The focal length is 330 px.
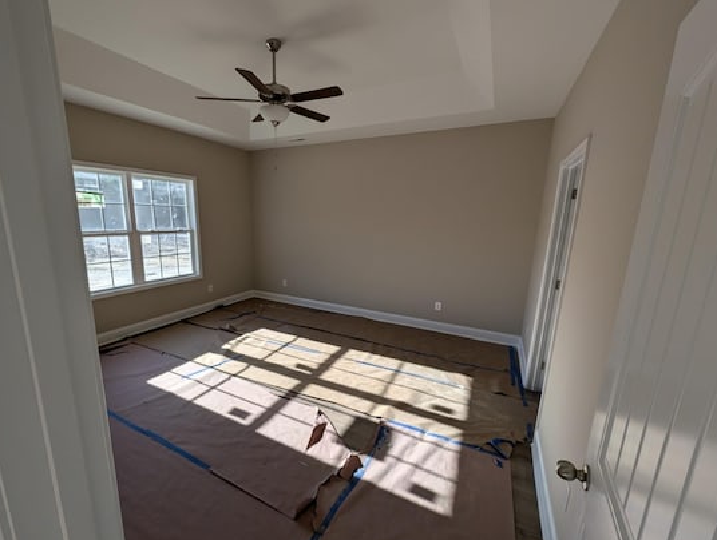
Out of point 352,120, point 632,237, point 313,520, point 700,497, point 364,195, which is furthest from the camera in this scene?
point 364,195

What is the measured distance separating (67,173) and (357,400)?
2863 millimetres

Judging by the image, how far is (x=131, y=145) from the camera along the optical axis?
3715mm

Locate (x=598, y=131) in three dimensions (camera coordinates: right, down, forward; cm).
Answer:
(123, -71, 187)

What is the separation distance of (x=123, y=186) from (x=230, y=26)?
233cm

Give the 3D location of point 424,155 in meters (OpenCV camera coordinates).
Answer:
(0.80, -1.43, 4.33)

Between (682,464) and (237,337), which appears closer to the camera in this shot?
(682,464)

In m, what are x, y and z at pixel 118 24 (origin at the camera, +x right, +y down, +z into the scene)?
(-1.87, -1.89, 2.47)

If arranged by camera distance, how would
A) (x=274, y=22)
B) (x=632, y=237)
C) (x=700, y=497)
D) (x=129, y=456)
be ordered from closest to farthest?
(x=700, y=497) → (x=632, y=237) → (x=129, y=456) → (x=274, y=22)

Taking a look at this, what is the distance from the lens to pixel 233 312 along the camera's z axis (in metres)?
5.04

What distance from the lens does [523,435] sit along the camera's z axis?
2.62m

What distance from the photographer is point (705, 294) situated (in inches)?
24.2

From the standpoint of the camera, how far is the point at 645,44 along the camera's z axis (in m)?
1.36

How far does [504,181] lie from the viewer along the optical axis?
157 inches

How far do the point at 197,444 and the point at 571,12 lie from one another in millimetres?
3394

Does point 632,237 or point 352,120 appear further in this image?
point 352,120

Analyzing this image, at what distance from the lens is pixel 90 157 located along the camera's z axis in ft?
10.9

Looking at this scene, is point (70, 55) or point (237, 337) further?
point (237, 337)

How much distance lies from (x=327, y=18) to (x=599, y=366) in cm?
275

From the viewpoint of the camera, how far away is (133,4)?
2.23m

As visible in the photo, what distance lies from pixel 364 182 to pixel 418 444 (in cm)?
340

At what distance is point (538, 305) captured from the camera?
3.20 metres

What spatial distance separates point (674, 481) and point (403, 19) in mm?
2908
